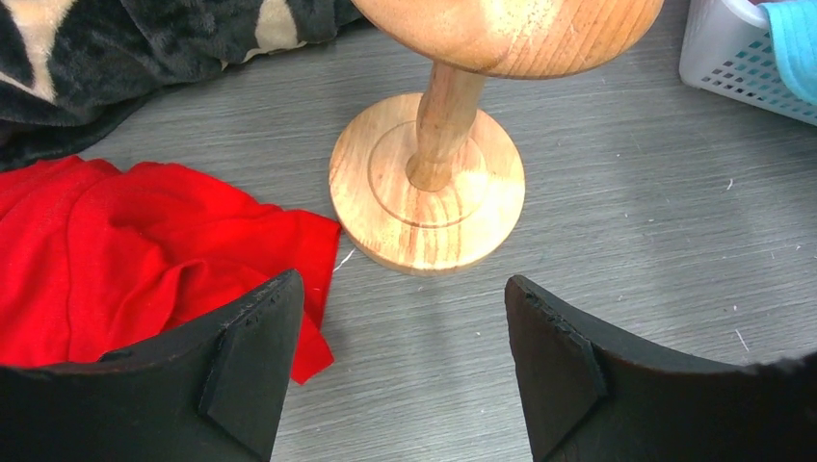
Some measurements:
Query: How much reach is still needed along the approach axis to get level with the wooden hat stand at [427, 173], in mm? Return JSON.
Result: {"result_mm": 139}
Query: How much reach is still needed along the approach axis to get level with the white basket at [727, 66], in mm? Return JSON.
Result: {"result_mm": 250}
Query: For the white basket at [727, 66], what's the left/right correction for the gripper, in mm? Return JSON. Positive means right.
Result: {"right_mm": 273}
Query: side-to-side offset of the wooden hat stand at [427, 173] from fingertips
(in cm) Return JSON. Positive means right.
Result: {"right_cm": 1.6}
